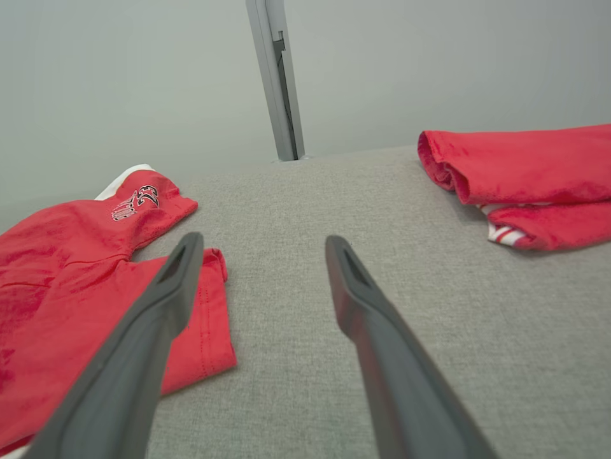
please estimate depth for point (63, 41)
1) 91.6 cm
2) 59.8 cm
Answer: 2
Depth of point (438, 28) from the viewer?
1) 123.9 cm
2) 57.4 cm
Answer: 2
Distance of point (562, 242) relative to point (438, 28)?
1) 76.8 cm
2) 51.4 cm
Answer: 2
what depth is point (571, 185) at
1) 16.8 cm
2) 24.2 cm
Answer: 2
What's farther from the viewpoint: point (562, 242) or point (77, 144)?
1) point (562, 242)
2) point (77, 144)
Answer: 2
